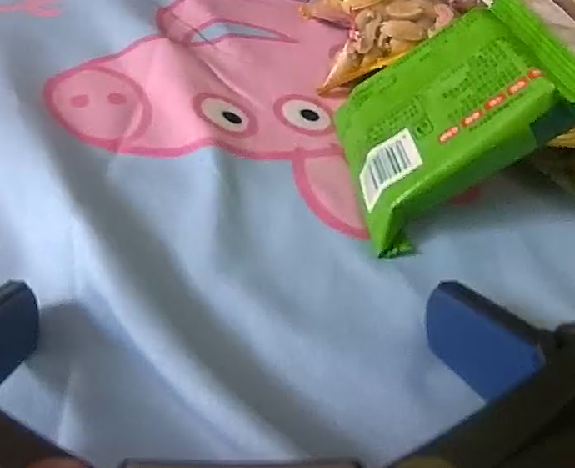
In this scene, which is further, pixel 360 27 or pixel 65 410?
pixel 360 27

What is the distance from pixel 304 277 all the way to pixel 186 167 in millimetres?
54

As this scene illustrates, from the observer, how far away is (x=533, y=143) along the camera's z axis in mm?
159

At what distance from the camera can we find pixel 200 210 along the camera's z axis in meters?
0.18

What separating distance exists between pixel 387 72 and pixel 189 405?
0.12 meters

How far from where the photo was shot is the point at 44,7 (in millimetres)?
266

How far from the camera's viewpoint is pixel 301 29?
0.27 m

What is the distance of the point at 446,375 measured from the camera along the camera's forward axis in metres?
0.14

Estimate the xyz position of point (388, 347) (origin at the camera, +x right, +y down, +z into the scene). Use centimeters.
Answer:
(2.5, 2.8, 15.0)

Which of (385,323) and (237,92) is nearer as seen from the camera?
(385,323)

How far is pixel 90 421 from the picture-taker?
12.6 cm

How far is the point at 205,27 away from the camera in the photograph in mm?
263

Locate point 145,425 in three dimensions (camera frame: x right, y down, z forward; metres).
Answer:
(-0.030, 0.042, 0.128)

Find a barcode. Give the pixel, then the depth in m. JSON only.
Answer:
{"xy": [391, 168], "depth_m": 0.172}

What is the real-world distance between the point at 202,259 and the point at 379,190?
52 mm

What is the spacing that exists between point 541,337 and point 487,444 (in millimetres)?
40

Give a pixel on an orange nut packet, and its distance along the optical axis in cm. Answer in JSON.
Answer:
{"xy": [376, 12], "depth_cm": 21.9}

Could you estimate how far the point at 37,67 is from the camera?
0.740ft
